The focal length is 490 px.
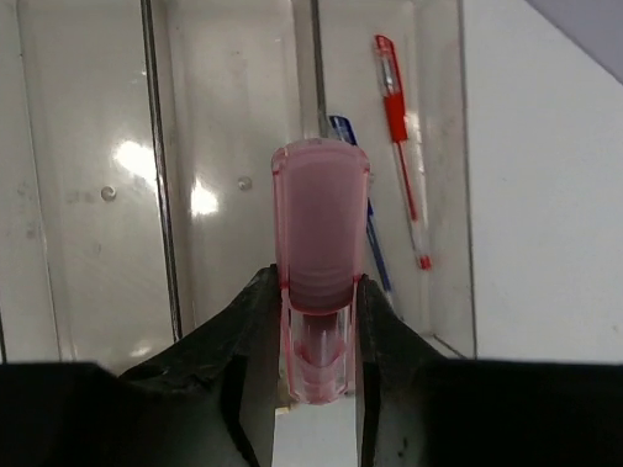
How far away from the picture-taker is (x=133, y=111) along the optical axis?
0.933ft

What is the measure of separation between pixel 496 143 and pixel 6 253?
11.49 inches

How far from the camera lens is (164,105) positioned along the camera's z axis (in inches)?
11.04

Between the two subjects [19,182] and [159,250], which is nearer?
[19,182]

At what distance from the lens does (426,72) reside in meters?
0.31

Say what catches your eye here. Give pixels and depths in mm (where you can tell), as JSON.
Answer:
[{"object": "bins", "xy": [146, 79]}, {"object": "pink bar", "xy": [318, 208], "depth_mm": 133}]

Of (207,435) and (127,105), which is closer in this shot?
(207,435)

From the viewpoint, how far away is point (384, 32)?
0.992 ft

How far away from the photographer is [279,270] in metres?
0.14

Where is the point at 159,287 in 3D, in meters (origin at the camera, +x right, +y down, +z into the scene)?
(-0.091, 0.032, 0.296)

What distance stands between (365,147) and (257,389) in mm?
229

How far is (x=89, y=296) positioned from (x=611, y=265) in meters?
0.35

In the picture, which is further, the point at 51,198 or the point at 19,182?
the point at 51,198

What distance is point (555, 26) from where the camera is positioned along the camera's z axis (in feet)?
1.04

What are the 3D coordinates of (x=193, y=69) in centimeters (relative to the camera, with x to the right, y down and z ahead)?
(-6.9, -9.6, 28.8)

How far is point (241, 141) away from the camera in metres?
0.29

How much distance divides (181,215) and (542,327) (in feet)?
0.85

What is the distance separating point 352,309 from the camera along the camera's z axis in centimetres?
14.9
